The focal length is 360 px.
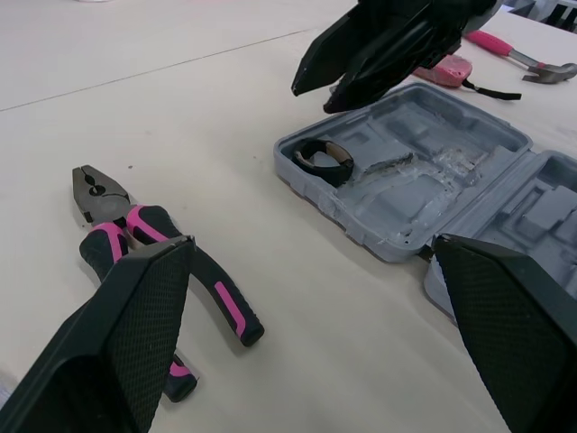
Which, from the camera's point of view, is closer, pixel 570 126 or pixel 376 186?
pixel 376 186

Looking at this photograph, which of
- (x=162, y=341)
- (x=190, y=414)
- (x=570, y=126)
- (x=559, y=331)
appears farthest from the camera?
(x=570, y=126)

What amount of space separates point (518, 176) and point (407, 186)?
0.292ft

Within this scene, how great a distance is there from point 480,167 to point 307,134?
136mm

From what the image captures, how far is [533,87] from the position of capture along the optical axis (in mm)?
433

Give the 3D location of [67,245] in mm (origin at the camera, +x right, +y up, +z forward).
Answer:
(-121, -15, 194)

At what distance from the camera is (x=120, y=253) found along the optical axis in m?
0.180

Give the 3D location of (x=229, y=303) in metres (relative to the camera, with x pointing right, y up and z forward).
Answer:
(-0.027, -0.041, 0.168)

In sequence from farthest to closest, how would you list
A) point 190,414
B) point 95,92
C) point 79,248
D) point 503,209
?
1. point 95,92
2. point 503,209
3. point 79,248
4. point 190,414

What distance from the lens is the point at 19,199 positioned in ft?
0.696

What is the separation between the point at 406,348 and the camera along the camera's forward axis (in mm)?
177

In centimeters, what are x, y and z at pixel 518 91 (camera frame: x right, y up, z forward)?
(27.9, 15.2, 41.9)

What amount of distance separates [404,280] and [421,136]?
14.1 centimetres

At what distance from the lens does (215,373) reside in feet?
0.520

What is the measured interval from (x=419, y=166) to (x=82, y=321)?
0.260m

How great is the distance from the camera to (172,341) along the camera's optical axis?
0.086 metres

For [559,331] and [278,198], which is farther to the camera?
[278,198]

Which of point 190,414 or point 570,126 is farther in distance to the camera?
point 570,126

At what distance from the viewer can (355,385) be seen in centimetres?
16.2

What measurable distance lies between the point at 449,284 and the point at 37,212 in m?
0.223

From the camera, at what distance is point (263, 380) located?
6.27 inches

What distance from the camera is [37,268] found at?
182 millimetres
